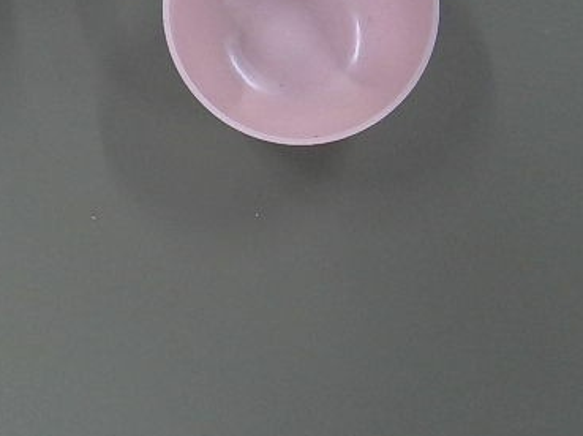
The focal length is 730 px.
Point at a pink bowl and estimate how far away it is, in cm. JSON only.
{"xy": [300, 7], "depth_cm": 41.0}
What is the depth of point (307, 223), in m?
0.41
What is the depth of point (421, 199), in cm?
40.8
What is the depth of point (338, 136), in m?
0.35
